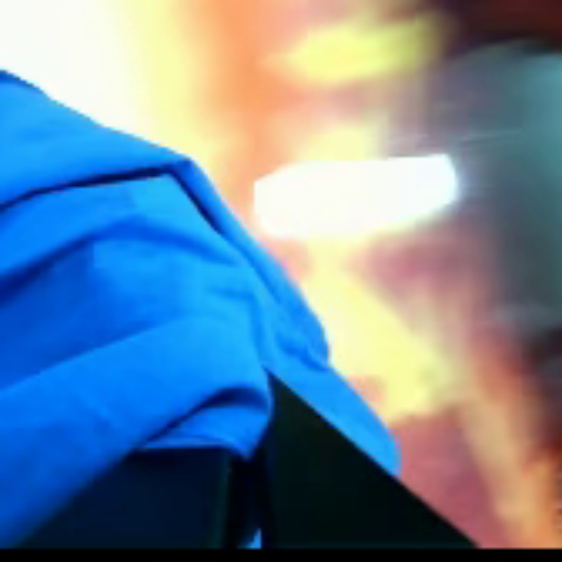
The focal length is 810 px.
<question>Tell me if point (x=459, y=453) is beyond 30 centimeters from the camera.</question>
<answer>yes</answer>
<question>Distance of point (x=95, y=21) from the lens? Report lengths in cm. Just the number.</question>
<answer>44.6</answer>
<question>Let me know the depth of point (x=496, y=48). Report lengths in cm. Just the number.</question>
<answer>72.6</answer>
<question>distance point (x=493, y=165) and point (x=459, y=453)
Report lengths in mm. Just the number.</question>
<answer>247</answer>
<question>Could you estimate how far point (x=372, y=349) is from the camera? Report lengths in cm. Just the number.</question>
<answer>52.7</answer>
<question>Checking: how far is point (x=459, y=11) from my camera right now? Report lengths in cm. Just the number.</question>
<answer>70.1</answer>
